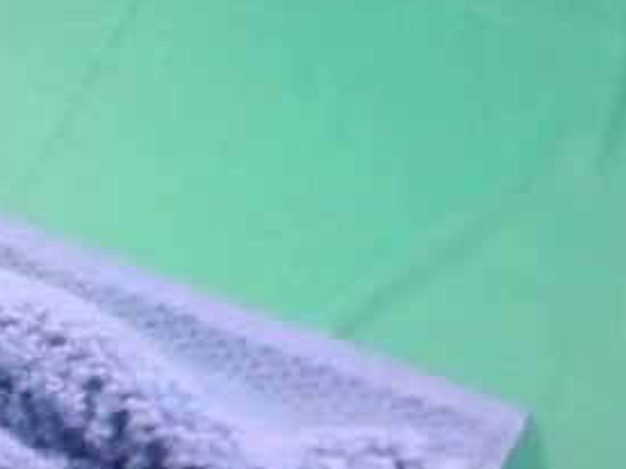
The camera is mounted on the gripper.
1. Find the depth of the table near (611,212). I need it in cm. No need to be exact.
58
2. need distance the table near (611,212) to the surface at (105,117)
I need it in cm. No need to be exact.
22
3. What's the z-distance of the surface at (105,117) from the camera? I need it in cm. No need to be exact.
61
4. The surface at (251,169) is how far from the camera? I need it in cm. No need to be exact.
59
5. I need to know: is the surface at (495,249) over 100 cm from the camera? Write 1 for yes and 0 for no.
0
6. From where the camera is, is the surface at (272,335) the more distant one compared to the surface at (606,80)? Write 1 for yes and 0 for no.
0
